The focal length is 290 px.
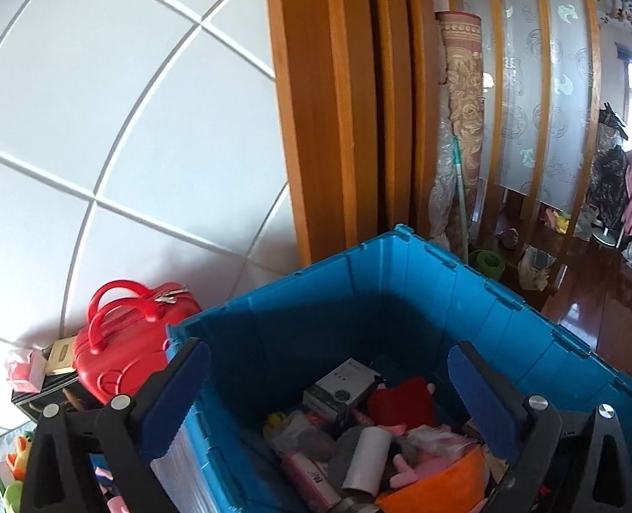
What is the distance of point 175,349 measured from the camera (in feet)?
0.984

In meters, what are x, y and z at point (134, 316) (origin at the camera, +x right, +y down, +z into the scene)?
(-0.338, 0.109, 0.448)

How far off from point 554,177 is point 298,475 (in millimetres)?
1335

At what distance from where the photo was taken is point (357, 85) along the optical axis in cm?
53.7

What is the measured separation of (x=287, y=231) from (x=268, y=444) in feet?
1.805

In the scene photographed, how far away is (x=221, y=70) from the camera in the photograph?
49.8cm

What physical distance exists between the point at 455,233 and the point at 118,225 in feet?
3.746

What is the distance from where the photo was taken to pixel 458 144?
891 millimetres

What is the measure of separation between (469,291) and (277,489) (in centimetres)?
37.6

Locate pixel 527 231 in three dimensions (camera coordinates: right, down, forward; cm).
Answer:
(94.2, -11.6, 102.5)

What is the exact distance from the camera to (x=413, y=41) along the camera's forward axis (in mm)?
589

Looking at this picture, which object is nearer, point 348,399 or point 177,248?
point 348,399

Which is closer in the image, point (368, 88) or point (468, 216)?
point (368, 88)

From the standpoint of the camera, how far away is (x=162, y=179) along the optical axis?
0.531 m

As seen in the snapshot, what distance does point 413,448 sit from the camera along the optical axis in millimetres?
312

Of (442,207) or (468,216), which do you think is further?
(468,216)

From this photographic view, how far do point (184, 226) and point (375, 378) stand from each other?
517 mm

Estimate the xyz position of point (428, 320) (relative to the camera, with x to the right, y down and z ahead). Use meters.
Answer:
(0.193, 0.110, 0.460)

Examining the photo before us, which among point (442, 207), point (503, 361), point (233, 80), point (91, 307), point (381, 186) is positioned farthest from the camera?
point (442, 207)

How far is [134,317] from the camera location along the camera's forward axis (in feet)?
1.463

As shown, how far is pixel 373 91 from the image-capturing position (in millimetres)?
568

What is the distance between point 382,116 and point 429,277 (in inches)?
17.85

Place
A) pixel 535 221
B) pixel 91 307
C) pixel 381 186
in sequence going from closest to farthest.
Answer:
pixel 91 307
pixel 381 186
pixel 535 221
